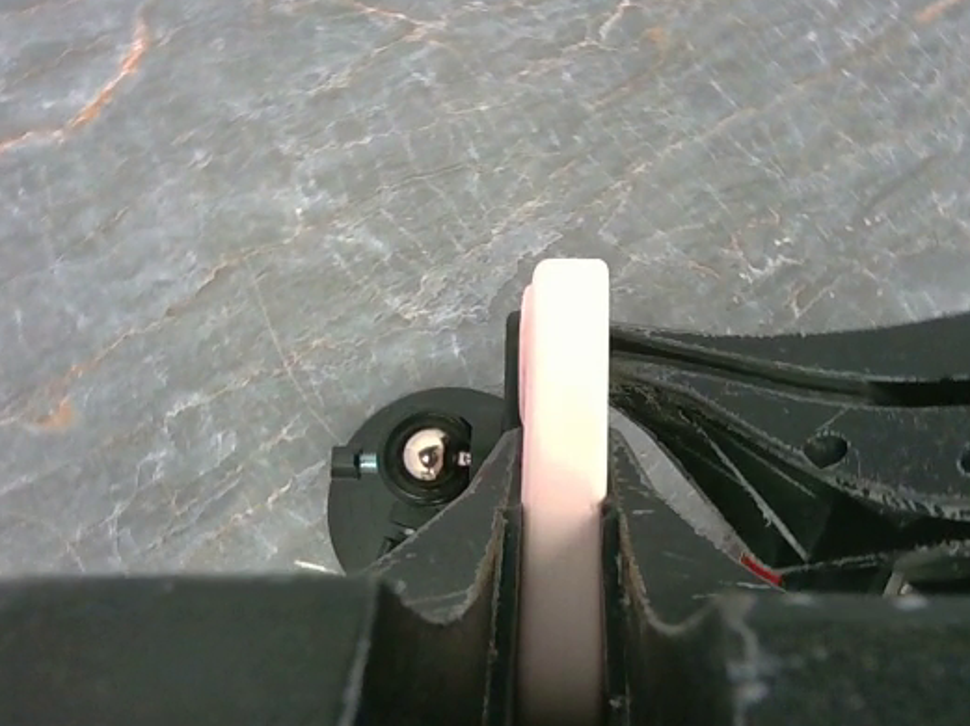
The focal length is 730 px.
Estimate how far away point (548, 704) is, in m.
0.095
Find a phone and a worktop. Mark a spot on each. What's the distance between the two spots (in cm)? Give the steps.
Phone: pixel (566, 358), depth ≈ 10.5 cm
Worktop: pixel (302, 133), depth ≈ 39.8 cm
Gap across the image ≈ 19.2 cm
Depth gap = 39.8 − 10.5 = 29.3 cm
Total distance = √(gap across the image² + depth gap²) = √(19.2² + 29.3²) = 35.0 cm
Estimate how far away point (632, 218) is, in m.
0.412
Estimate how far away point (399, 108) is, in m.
0.410
